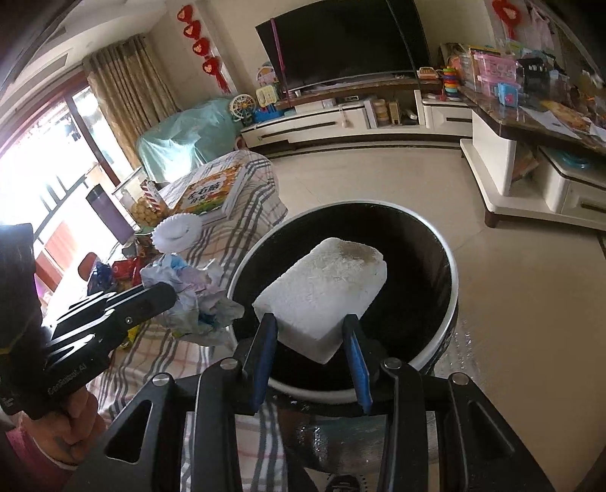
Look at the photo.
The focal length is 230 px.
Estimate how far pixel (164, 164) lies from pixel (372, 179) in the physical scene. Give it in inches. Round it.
about 75 inches
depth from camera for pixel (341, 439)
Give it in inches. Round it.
about 12 inches
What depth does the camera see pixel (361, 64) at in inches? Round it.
about 46 inches
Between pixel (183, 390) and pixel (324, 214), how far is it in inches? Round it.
about 9 inches
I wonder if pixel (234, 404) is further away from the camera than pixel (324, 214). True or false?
false
